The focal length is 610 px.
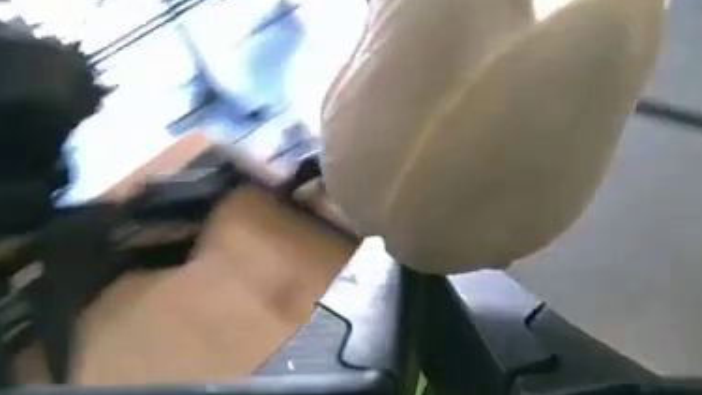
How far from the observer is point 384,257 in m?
0.09

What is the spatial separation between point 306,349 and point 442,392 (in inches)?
1.19

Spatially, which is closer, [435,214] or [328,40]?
[435,214]

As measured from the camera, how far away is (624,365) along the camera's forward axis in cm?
6.1

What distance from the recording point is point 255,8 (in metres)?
3.57

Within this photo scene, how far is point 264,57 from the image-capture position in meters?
3.10

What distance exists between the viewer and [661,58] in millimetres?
2096

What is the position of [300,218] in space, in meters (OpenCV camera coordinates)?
(-0.056, 0.022, 0.682)

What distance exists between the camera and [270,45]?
10.445ft

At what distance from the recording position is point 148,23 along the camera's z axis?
2896mm

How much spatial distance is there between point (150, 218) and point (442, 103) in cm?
24.8

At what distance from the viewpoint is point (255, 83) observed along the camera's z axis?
291.9cm

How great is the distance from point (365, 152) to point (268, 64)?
3.04 metres

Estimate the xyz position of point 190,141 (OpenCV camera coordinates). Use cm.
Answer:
(-22.7, -8.1, 86.4)

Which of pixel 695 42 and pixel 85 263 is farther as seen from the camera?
pixel 695 42

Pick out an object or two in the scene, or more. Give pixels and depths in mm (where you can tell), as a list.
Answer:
- cream-white tulip (508, 96): 74 mm
- stem (410, 388)

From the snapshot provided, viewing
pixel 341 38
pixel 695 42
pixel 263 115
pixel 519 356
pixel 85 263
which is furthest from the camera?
pixel 341 38

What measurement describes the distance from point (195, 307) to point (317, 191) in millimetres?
177
